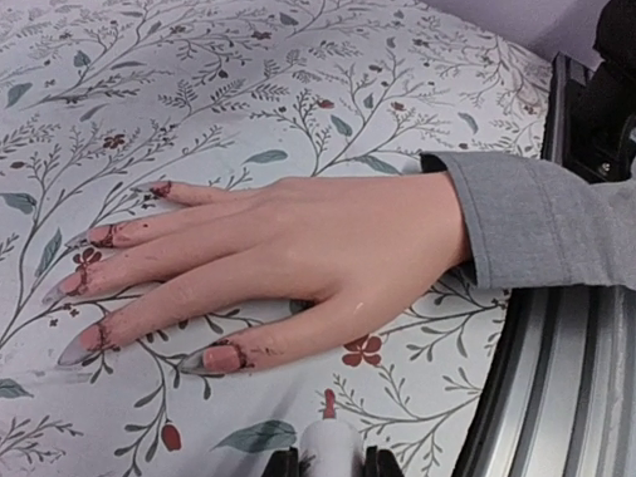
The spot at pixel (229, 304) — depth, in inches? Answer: Its depth is about 6.5 in.
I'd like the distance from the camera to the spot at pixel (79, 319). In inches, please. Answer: Approximately 6.4 in.
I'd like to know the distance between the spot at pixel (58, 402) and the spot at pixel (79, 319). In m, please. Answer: roughly 0.038 m
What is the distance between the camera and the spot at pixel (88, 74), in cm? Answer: Roughly 27.6 cm from the viewpoint.
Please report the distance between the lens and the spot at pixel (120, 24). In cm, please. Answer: Approximately 33.4 cm.
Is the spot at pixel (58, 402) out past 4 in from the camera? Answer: yes
